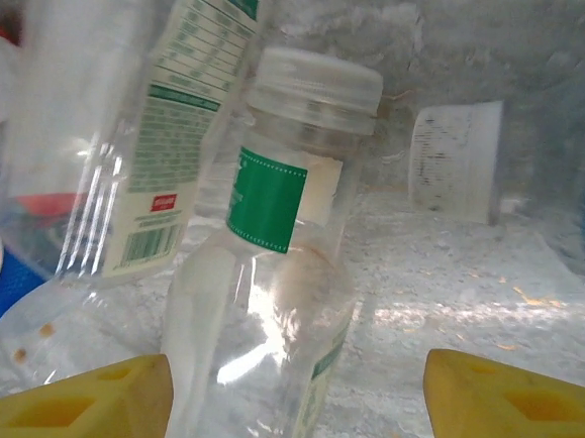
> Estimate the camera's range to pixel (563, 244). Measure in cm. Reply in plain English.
The depth of pixel (563, 244) is 13cm.
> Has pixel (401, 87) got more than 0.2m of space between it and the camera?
No
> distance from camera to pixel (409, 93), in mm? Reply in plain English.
The depth of pixel (409, 93) is 139mm.
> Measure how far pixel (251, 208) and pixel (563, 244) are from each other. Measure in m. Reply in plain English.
A string stretched from pixel (251, 208) to pixel (563, 244) would measure 0.10m.
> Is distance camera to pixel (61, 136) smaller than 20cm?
Yes
